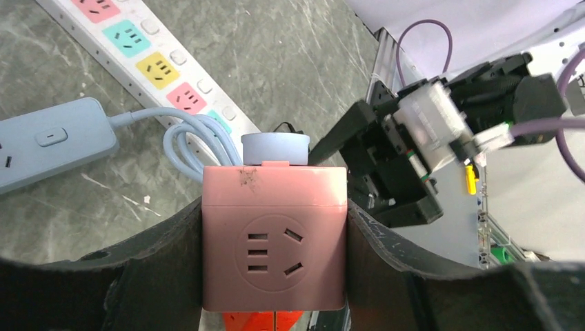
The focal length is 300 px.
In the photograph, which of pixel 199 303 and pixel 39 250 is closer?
pixel 199 303

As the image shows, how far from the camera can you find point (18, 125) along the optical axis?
0.21 m

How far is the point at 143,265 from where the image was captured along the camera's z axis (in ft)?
0.24

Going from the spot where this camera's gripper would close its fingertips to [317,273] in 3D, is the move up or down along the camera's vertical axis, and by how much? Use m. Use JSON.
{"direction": "down", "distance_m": 0.024}

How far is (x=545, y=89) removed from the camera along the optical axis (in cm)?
23.7

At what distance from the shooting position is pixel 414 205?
243mm

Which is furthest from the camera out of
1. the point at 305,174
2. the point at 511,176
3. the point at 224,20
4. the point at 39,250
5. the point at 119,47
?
the point at 511,176

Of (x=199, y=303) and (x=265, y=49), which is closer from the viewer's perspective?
(x=199, y=303)

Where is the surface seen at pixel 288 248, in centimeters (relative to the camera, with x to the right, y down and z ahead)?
(-0.1, 3.1, 11.5)

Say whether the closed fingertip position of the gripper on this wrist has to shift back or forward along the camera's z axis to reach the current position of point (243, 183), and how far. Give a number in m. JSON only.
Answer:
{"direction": "back", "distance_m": 0.035}

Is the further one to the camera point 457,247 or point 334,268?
point 457,247

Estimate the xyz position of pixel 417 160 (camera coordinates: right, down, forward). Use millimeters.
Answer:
(104, -6, 245)

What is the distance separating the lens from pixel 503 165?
1.50 m

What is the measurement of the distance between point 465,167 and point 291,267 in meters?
0.89

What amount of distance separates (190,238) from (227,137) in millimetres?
163

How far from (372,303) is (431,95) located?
15.7 centimetres

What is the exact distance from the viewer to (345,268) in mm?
125

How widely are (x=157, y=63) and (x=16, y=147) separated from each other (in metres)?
0.15

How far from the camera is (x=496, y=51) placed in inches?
28.03

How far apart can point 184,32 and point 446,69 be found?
0.68 m

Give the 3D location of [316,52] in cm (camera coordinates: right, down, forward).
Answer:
(4.7, -21.3, 55.1)

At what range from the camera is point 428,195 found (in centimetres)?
24.3

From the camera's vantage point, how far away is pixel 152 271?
77 mm

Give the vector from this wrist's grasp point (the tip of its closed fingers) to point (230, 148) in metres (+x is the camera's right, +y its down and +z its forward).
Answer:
(-0.048, -0.034, 0.111)

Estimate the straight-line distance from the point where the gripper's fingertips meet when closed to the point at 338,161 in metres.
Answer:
0.34

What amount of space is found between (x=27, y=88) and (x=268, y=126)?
0.26m

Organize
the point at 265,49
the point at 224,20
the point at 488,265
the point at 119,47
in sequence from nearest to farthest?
the point at 119,47
the point at 224,20
the point at 265,49
the point at 488,265
